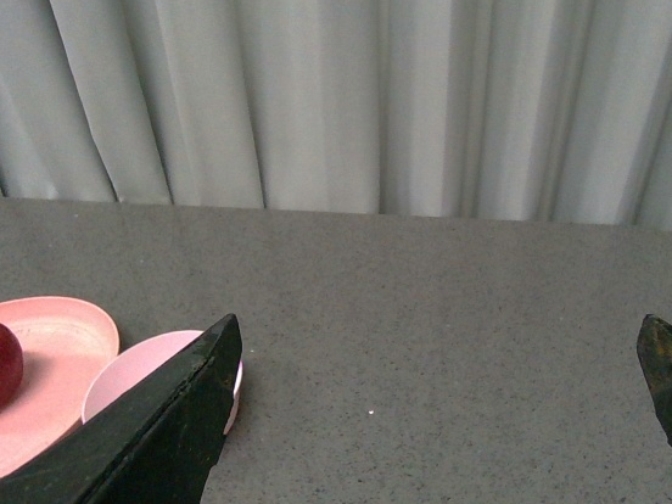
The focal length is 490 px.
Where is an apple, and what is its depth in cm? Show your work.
Location: (12, 363)
Edge pixels: (11, 331), (11, 397)
Size in pixels = 397 - 331 = 66 px
Actual size: about 5.7 cm
Depth = focal length * actual size / size in pixels = 490 * 5.7 / 66 = 42.3 cm
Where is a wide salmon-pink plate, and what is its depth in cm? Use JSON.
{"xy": [68, 339], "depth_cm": 49.3}
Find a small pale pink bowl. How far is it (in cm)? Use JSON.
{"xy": [139, 360], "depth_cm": 42.3}
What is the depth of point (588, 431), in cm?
40.8
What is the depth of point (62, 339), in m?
0.49
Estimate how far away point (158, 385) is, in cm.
7.6
